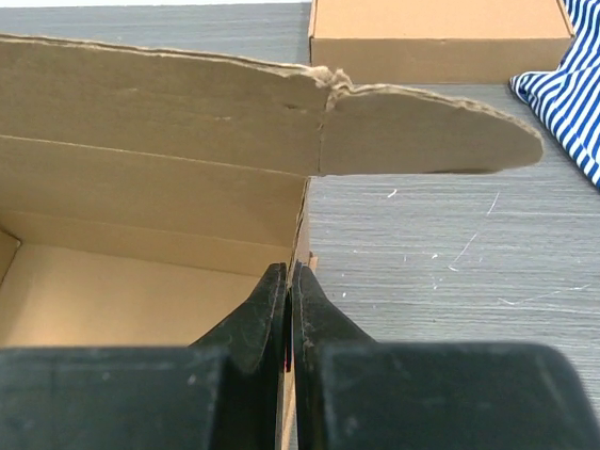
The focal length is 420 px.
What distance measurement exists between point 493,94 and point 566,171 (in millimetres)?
115

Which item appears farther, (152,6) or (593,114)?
(152,6)

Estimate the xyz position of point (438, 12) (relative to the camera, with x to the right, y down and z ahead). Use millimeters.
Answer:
(145, -223, 436)

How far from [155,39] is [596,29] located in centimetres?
53.1

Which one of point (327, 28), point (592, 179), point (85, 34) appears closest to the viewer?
point (592, 179)

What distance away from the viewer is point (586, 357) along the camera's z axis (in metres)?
0.32

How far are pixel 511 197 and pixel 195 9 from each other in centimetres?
46.8

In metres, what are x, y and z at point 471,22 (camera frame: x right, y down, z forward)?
(0.175, -0.206, 0.425)

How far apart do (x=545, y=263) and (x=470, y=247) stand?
0.06 m

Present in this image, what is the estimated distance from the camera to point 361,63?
45.1cm

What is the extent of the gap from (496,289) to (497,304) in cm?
1.3

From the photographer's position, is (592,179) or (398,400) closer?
(398,400)

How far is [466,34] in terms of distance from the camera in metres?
0.42

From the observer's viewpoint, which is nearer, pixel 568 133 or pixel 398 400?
pixel 398 400

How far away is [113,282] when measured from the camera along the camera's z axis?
356 mm

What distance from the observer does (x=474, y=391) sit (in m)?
0.03

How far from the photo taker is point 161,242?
298mm

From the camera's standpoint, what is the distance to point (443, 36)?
1.369 feet

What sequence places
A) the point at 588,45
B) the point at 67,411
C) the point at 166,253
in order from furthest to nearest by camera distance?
the point at 588,45, the point at 166,253, the point at 67,411

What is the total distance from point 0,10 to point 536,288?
772mm

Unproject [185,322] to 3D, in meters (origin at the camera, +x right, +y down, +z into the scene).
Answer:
(-0.094, 0.080, 0.343)

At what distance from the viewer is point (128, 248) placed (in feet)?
1.10

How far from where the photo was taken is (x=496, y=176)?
40.2cm
